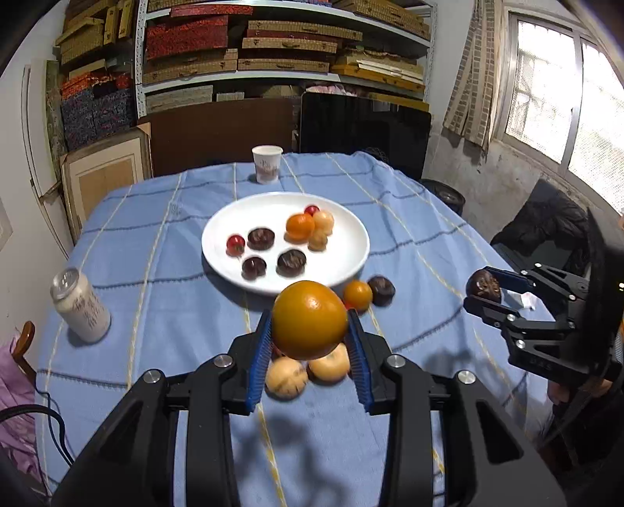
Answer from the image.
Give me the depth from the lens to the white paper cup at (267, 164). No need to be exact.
52 centimeters
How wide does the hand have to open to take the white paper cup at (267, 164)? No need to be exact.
6 centimeters
